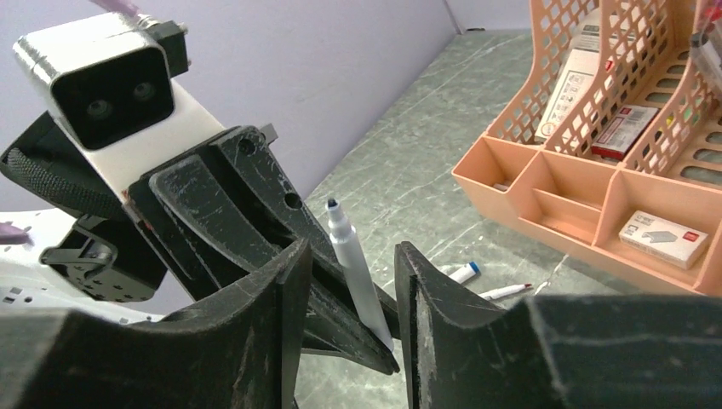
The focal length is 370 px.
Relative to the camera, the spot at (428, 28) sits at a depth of 0.815m.
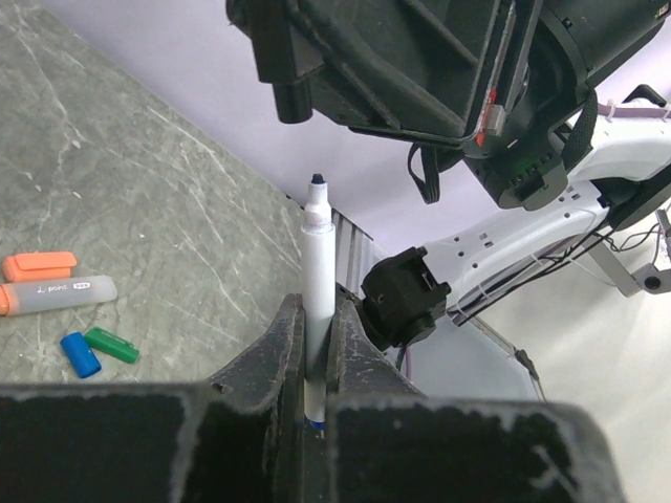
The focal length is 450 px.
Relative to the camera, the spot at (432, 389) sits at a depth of 0.632m.
